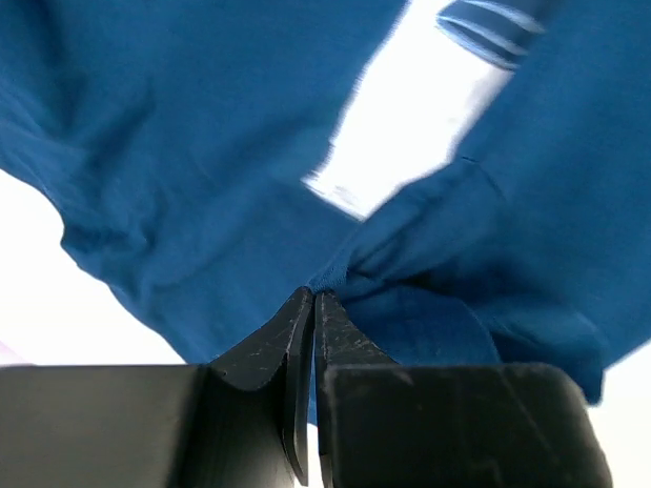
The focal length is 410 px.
Input: please estimate depth for the graphic @ [412, 108]
Measure in m.
Output: 0.168
Input: So which is further, the spot at pixel [63, 94] or the spot at pixel [354, 399]?
Output: spot at pixel [63, 94]
Input: How much larger is the depth of the spot at pixel [75, 147] than that of the spot at pixel [646, 144] in m?
Output: 0.078
Input: What depth would a depth sensor at the camera report for the spot at pixel [523, 375] in m?
Output: 0.033
